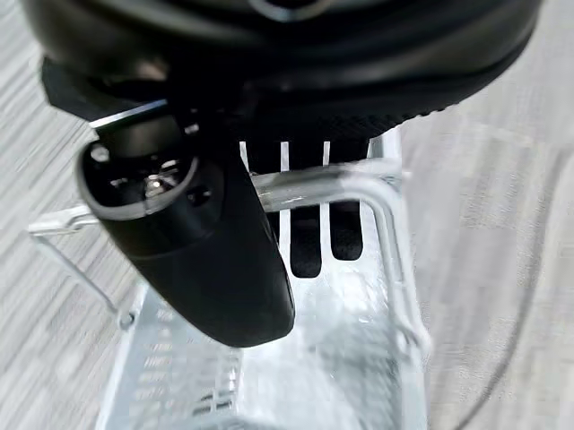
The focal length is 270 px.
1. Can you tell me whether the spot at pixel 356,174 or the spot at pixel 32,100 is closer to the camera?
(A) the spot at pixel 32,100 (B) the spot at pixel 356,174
(B)
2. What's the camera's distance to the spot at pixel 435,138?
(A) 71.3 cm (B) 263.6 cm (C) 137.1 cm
(A)
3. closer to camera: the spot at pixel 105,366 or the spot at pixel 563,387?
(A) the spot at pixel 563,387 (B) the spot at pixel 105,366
(A)
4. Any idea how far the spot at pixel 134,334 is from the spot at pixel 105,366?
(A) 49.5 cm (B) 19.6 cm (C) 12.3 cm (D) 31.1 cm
(A)
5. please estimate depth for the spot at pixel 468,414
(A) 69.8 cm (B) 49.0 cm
(B)
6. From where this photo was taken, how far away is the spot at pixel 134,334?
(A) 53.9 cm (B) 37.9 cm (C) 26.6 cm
(C)
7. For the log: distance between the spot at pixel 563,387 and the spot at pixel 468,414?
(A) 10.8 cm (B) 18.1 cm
(B)
